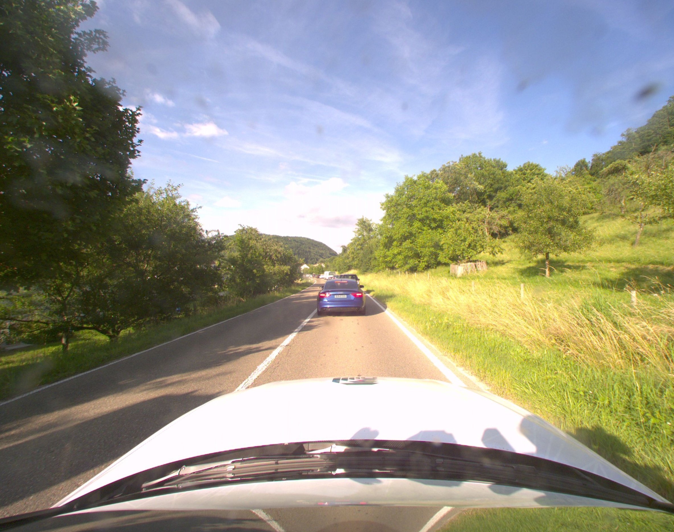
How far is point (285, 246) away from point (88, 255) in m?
26.4

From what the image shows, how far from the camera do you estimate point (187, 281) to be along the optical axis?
1188cm

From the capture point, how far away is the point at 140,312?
1093cm

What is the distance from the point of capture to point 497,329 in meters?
6.10

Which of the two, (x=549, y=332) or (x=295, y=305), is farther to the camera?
(x=295, y=305)

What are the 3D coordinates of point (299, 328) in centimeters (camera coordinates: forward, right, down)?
(788, -106, 176)

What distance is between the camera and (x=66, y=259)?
6114mm

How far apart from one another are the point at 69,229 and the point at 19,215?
88 centimetres

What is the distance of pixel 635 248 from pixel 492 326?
1709 cm

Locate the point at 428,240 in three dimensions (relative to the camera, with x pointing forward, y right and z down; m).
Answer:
(28.84, 9.85, -2.66)

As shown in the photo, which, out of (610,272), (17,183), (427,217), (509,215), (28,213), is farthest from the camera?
(509,215)

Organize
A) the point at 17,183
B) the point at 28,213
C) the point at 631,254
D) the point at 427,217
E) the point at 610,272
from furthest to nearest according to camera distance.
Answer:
the point at 427,217 > the point at 631,254 > the point at 610,272 > the point at 28,213 > the point at 17,183

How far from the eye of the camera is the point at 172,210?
39.0 feet

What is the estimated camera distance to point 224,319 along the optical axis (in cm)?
998

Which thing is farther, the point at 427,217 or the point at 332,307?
the point at 427,217

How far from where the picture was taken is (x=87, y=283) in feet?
30.1

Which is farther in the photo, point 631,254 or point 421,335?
point 631,254

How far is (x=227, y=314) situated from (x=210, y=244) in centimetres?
440

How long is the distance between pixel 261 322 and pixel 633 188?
1090 centimetres

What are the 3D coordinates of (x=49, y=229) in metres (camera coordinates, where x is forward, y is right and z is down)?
(5.23, -5.12, -0.64)

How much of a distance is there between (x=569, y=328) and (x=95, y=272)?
14.0 meters

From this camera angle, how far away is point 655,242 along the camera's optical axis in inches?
635

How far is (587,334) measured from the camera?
14.8 ft
